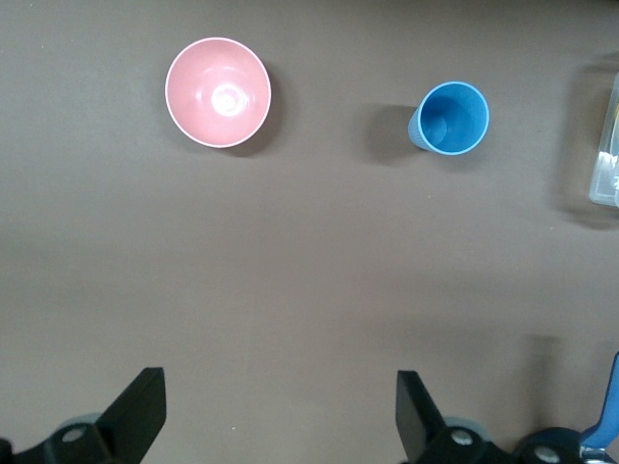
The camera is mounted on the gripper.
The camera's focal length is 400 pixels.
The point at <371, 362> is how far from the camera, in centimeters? 60.9 cm.
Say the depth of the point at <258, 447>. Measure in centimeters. 63.2 cm.
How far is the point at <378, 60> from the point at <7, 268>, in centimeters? 62.8 cm.
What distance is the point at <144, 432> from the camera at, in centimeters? 13.1 cm.
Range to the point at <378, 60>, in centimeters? 54.6 cm.
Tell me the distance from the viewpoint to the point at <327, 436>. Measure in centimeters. 62.8 cm.
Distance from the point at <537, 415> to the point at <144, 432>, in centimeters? 68.1 cm.
